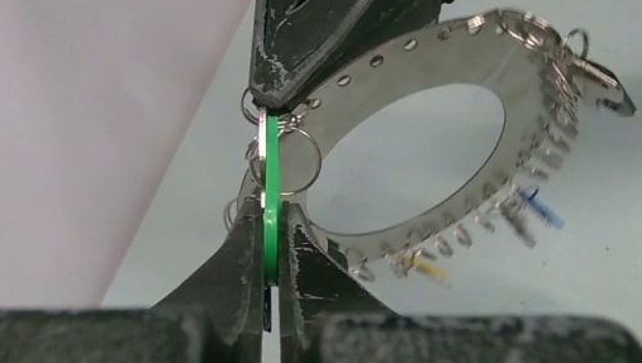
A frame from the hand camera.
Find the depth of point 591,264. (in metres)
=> approximately 0.395 m
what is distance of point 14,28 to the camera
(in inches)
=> approximately 20.9 in
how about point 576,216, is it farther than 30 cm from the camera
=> yes
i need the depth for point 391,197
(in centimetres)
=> approximately 50.3 cm
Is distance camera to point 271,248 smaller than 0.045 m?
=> no
